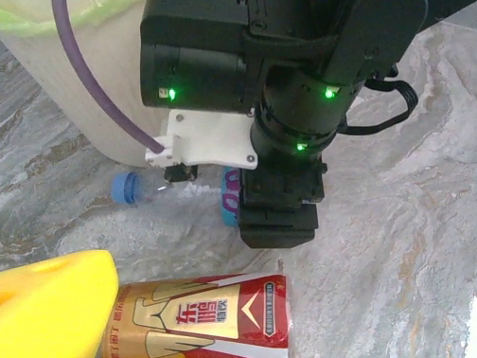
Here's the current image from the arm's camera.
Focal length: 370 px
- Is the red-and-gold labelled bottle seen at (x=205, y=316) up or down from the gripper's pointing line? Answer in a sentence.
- In gripper coordinates, pointing straight at the red-and-gold labelled bottle seen at (x=205, y=316) requires the gripper to move down.
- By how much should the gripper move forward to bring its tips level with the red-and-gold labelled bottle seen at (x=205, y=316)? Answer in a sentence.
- Moving straight along its axis, the tool tip reaches the level of the red-and-gold labelled bottle seen at (x=205, y=316) after 12 cm.
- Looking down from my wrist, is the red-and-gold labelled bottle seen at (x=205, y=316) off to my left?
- yes
